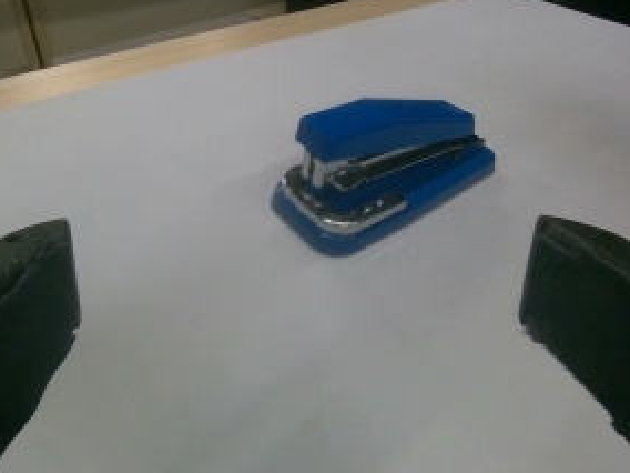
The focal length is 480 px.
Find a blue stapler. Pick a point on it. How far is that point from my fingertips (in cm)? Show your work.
Where the fingertips would meet: pixel (292, 238), depth ≈ 11.4 cm
Blue stapler: pixel (395, 156), depth ≈ 24.8 cm
Forward = object depth - fingertip depth = 24.8 - 11.4 = 13.4 cm
Right of the fingertips ≈ 6.5 cm
Down from the fingertips ≈ -3.3 cm
Distance = √(forward² + right² + down²) = √(13.4² + 6.5² + (-3.3)²) = 15.3 cm
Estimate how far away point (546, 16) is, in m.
0.48
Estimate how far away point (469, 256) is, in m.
0.23
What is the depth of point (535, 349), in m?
0.19
